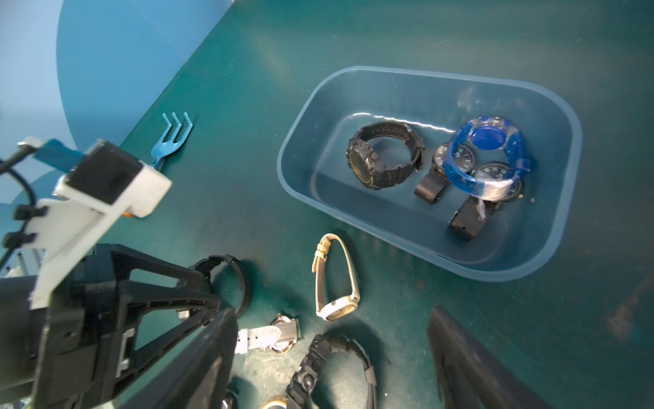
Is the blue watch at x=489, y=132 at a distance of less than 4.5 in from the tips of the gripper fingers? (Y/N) N
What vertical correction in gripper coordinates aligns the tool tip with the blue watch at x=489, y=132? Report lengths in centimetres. up by 4.0 cm
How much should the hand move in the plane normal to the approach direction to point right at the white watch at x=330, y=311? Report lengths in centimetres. right by 0.4 cm and down by 9.2 cm
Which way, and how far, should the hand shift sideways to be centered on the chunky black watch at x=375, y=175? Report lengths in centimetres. right by 5.1 cm
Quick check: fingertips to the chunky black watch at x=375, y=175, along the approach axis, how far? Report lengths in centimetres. roughly 16.2 cm
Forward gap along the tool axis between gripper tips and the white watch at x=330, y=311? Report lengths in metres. roughly 0.081 m
